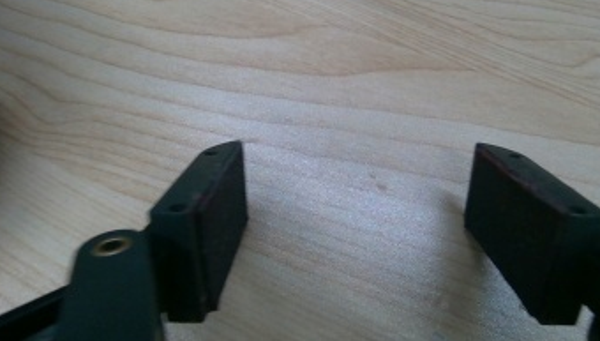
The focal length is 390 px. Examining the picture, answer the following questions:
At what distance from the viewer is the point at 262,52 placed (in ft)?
0.453

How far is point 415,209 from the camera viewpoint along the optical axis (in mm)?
109

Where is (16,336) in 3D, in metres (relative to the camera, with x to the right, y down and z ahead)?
(-0.044, 0.026, 0.063)

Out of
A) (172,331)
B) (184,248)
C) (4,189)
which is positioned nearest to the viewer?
(184,248)

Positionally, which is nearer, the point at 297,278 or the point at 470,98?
the point at 297,278

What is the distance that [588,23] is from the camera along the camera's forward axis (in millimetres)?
136

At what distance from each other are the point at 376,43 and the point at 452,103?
0.117ft

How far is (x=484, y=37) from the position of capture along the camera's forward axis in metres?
0.136

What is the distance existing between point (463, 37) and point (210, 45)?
3.66 inches

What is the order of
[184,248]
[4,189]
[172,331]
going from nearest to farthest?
[184,248]
[172,331]
[4,189]

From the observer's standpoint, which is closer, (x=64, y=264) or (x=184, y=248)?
(x=184, y=248)

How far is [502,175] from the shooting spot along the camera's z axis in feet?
0.253

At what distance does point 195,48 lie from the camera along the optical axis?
140 millimetres

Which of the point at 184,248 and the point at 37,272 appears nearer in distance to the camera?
the point at 184,248

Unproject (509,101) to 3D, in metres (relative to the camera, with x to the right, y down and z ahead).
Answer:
(0.070, -0.023, 0.123)

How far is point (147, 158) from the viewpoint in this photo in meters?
0.122

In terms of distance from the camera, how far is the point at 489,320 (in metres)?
0.095

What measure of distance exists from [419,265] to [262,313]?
4.3cm

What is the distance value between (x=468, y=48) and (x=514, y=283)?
0.092 m

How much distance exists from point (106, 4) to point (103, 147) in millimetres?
66

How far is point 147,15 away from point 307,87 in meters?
0.072

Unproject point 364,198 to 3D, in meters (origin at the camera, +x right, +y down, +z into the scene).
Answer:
(0.019, 0.008, 0.112)

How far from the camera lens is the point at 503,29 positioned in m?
0.137
